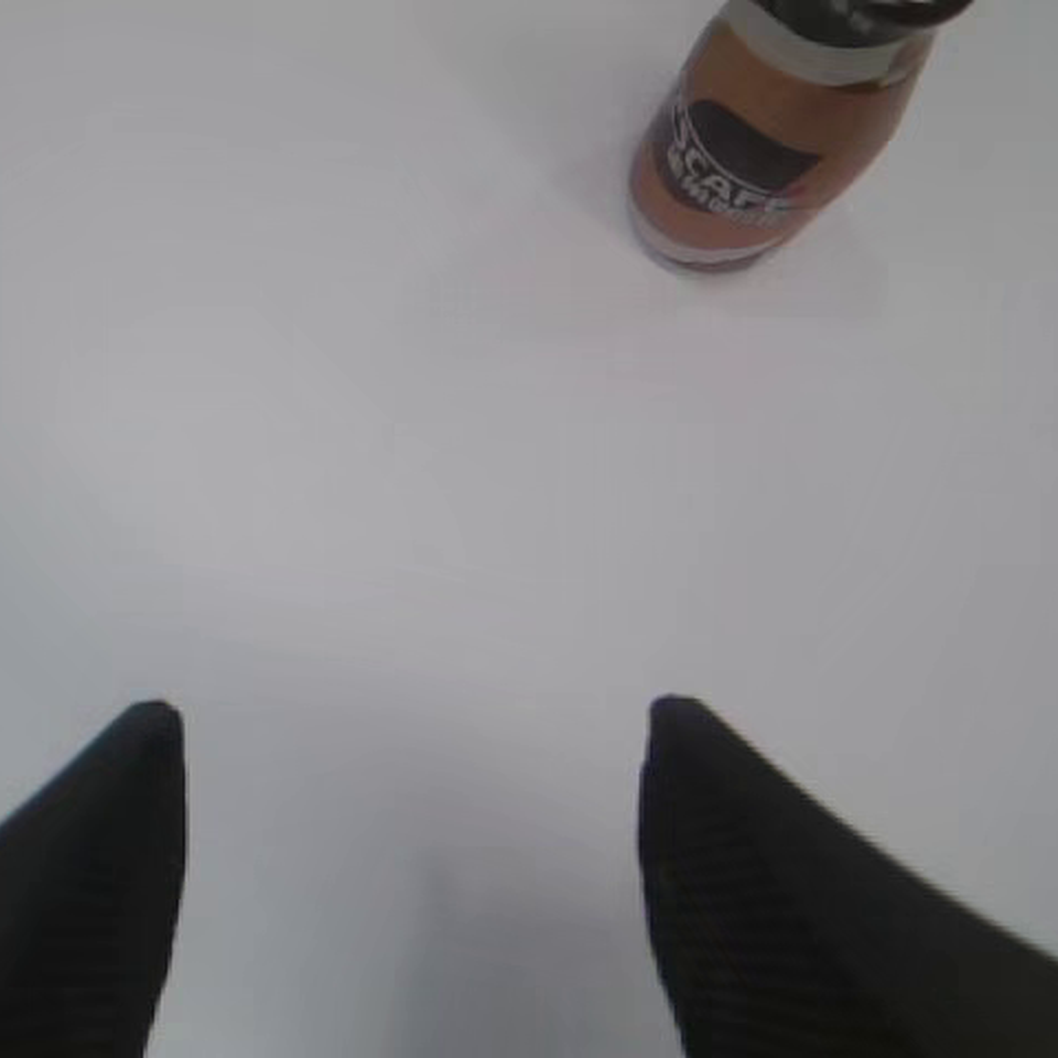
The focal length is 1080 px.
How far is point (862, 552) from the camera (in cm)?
34.1
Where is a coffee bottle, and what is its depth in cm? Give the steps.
Pixel: (774, 137)
Endpoints: (690, 55), (872, 163)
Size in pixels = √((872 - 690)² + (163 - 55)²) = 212 px
Actual size ≈ 5.3 cm
Depth = focal length × actual size / size in pixels = 1080 × 5.3 / 212 = 27.0 cm
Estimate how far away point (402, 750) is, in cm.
32.6
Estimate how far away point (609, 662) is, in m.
0.332
